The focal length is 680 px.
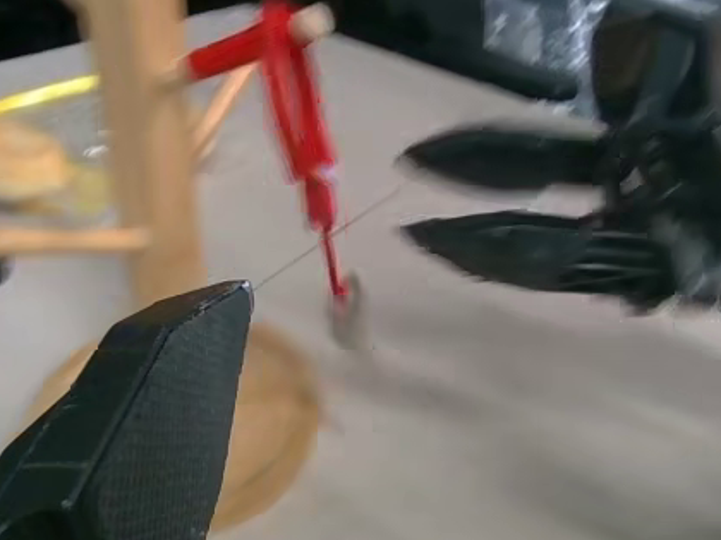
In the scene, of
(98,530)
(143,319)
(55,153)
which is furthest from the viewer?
(55,153)

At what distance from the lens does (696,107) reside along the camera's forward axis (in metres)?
0.205

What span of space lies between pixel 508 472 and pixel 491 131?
15.7 cm

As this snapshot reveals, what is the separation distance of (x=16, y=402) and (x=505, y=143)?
0.254m

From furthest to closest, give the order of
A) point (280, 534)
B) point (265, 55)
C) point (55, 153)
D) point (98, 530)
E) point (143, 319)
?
point (55, 153), point (280, 534), point (265, 55), point (143, 319), point (98, 530)

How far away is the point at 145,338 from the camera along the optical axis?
7.7cm

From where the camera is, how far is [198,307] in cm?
8.7

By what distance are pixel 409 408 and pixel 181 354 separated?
26.7 cm

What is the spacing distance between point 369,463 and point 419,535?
42 mm

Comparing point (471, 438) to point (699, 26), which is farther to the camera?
point (471, 438)

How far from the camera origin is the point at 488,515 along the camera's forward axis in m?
0.287

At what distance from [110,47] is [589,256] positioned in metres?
0.172

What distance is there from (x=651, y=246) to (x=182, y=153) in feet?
0.546

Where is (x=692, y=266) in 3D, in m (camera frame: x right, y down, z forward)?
(0.107, -0.001, 0.209)

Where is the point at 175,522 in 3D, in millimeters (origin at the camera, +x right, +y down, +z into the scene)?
(-20, 27, 74)

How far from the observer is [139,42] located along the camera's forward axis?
8.82 inches

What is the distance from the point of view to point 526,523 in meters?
0.283

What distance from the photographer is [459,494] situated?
0.968ft

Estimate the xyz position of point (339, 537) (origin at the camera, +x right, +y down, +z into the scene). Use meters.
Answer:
(-0.008, 0.110, 0.278)

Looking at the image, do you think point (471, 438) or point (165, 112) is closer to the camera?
point (165, 112)

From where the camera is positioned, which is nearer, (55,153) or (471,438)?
(471,438)

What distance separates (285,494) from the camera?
0.295m

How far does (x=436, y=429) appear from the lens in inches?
12.77
